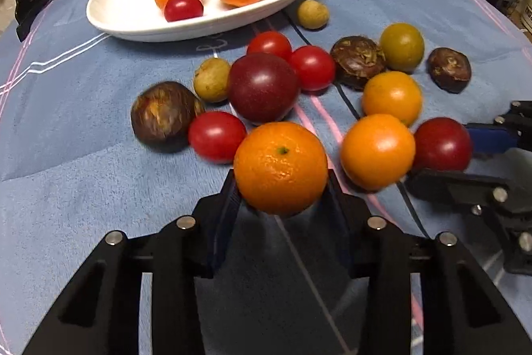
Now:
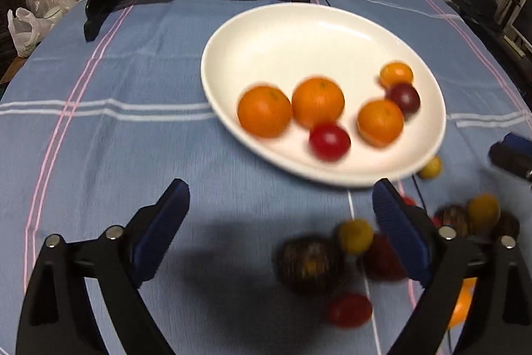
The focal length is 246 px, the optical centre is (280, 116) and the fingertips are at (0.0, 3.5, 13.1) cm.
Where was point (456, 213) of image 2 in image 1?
[351, 42]
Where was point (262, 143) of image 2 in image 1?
[131, 33]
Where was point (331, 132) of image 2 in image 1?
[181, 0]
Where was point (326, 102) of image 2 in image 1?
out of view
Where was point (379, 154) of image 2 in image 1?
[238, 9]
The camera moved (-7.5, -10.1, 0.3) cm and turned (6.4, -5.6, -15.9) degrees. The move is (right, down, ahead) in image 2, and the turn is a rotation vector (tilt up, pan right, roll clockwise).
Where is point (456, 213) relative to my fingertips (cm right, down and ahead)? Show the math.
Same point in image 1: (351, 42)
Lens distortion: too large to triangulate
Estimated depth ≈ 16.0 cm
Right of the camera ≈ 15.2 cm
Down from the camera ≈ 8.4 cm
From the fingertips = (right, down, depth) - fingertips = (15.2, 8.4, 16.0) - (0.0, 3.5, 13.1) = (15.2, 4.9, 2.9) cm
Between the fingers? no
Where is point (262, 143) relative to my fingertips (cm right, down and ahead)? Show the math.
Same point in image 1: (131, 33)
Lens distortion: too large to triangulate
Estimated depth ≈ 19.2 cm
Right of the camera = (x - centre x) · depth / focal length = (262 - 280) · 19.2 / 246 = -1.4 cm
Down from the camera = (y - centre y) · depth / focal length = (143 - 116) · 19.2 / 246 = 2.1 cm
From the fingertips = (right, down, depth) - fingertips = (-1.4, 2.1, 19.2) - (0.0, 3.5, 13.1) = (-1.4, -1.4, 6.1) cm
Between the fingers? no
